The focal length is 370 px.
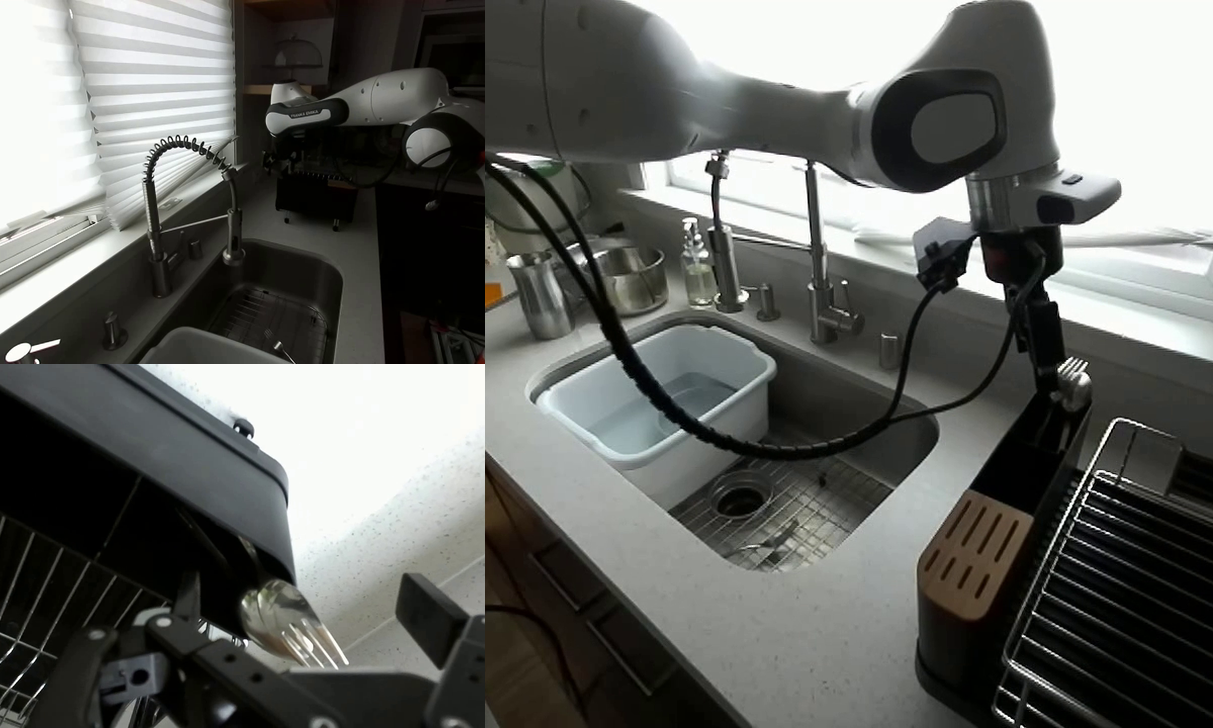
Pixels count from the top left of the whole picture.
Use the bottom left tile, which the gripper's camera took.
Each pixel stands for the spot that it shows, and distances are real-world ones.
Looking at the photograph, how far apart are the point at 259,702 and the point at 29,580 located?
12.97 inches

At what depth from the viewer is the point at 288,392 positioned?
12.52 inches

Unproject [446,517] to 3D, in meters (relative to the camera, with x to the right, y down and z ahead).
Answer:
(0.203, -0.029, 0.379)

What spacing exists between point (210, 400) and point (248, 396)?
0.111 feet

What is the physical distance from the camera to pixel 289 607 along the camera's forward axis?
17.9 centimetres

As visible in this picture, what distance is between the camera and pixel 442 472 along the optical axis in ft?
1.16

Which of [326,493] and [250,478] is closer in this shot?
[250,478]

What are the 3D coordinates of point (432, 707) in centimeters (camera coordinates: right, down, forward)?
(3.7, 3.2, 7.4)

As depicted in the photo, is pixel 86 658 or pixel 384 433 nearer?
pixel 86 658

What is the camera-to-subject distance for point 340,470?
35.5cm

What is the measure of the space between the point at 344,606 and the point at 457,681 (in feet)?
1.24

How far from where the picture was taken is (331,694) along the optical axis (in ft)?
0.29

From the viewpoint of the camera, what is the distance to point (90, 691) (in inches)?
3.30

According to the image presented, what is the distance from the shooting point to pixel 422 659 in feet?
1.28

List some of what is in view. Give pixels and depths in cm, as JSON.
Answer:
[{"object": "black caddy", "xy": [206, 467], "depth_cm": 20.7}]

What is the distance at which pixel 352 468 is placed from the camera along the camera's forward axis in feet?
1.16

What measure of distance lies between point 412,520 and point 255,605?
26.2 cm

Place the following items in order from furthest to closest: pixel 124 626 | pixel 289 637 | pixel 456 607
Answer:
pixel 124 626 > pixel 289 637 > pixel 456 607
